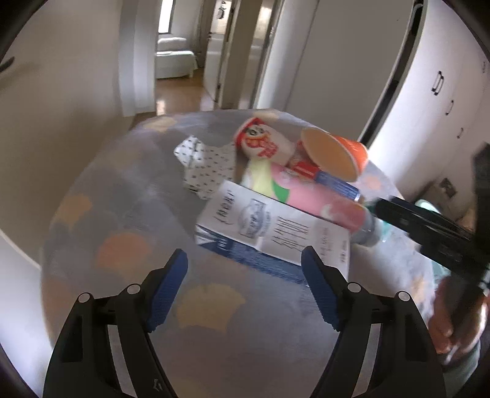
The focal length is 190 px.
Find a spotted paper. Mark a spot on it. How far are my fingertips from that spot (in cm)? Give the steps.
Where the fingertips would meet: at (244, 251), depth ≈ 13.1 cm
Spotted paper: at (208, 165), depth ≈ 21.4 cm
Forward = object depth − fingertip depth = 21.4 − 13.1 = 8.3 cm
Right of the fingertips ≈ -4.2 cm
Down from the fingertips ≈ -7.8 cm
Straight-line distance = √(forward² + right² + down²) = √(8.3² + (-4.2)² + (-7.8)²) = 12.1 cm
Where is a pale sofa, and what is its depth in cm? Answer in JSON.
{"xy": [175, 58], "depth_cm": 247.7}
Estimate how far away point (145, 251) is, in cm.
15.1
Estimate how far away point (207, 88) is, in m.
2.46
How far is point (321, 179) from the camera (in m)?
0.20
